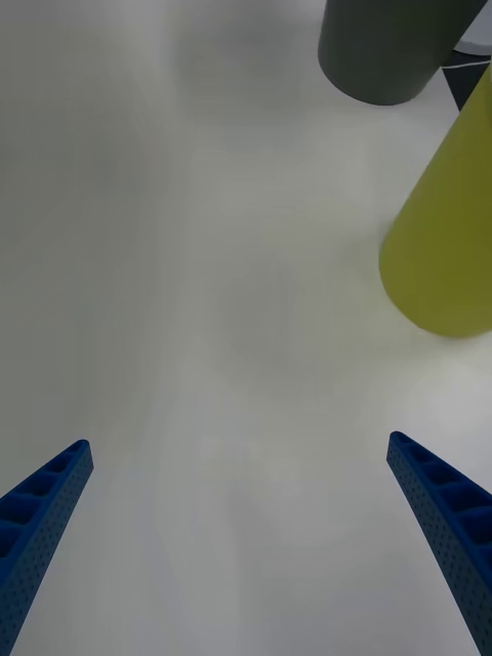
camera depth of the spot at pixel 172,568 - 33.9 centimeters.
estimated depth of the spot at pixel 131,539 - 34.2 centimeters.
farther from viewpoint the spot at pixel 327,83 vs the spot at pixel 401,421 - The spot at pixel 327,83.
the spot at pixel 286,26/the spot at pixel 420,378 farther from lens - The spot at pixel 286,26.
the spot at pixel 443,585 distance from viewpoint - 35.2 centimeters.
est. distance the spot at pixel 172,568 to the spot at pixel 131,539 - 4.2 centimeters.
